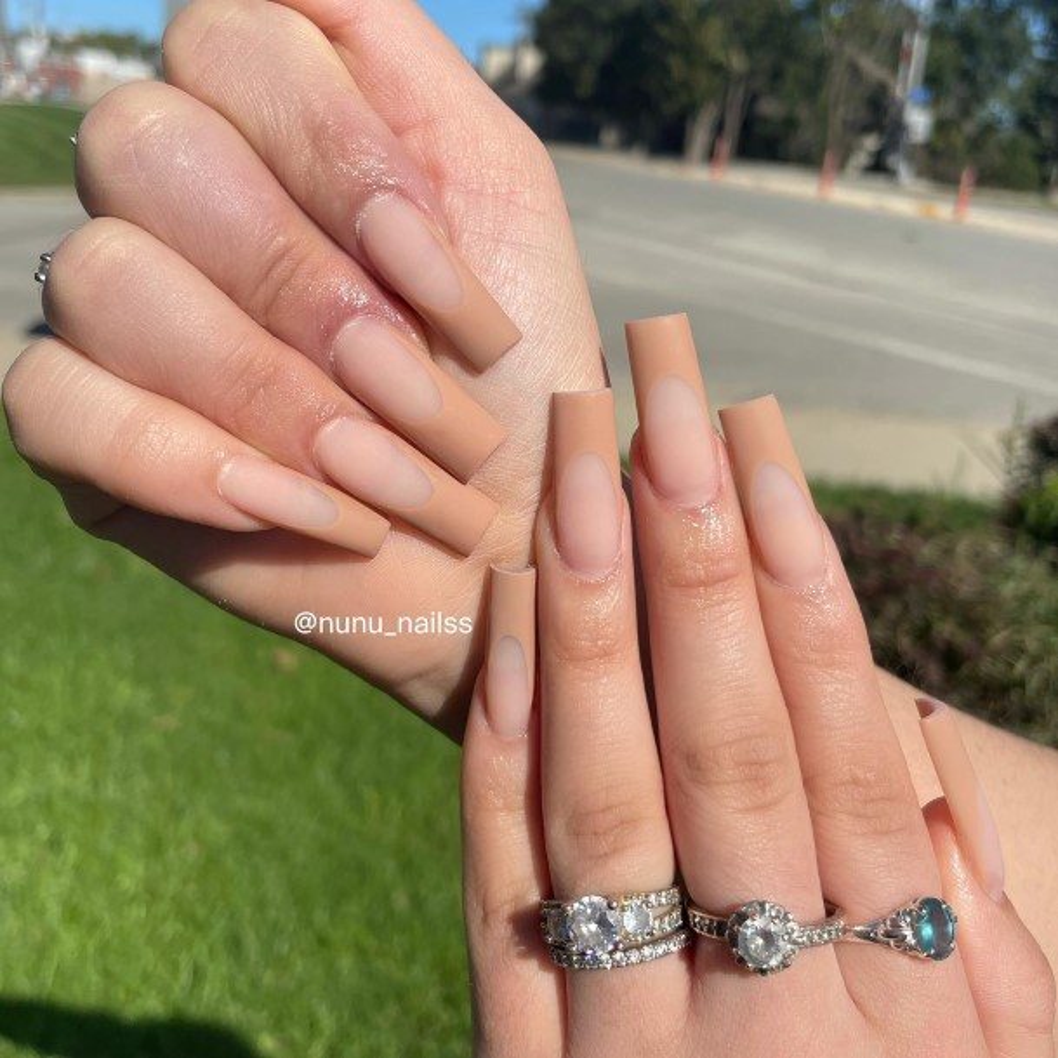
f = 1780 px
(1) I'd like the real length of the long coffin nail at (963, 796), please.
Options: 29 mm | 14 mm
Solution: 29 mm
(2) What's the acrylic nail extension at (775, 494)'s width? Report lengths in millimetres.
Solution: 8 mm
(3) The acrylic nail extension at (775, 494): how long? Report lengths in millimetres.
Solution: 24 mm
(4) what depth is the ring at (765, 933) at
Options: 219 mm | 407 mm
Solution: 219 mm
